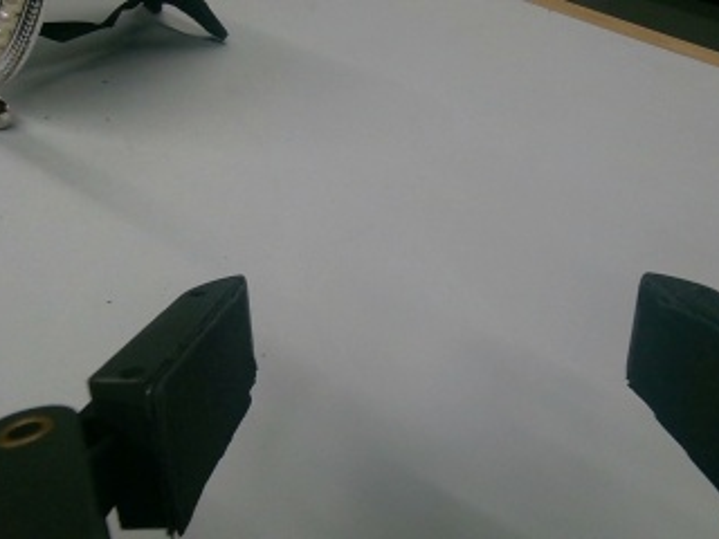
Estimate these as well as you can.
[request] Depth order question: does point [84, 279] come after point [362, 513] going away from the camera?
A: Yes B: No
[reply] A
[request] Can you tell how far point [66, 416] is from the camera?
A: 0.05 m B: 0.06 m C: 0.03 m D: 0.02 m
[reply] B
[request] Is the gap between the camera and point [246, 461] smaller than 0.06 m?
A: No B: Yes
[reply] A
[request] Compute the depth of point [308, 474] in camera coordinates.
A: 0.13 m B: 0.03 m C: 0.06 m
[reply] A
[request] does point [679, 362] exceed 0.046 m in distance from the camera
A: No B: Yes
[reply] B
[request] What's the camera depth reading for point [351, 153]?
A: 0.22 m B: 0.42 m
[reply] A
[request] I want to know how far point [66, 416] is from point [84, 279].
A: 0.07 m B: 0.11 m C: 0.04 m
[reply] B
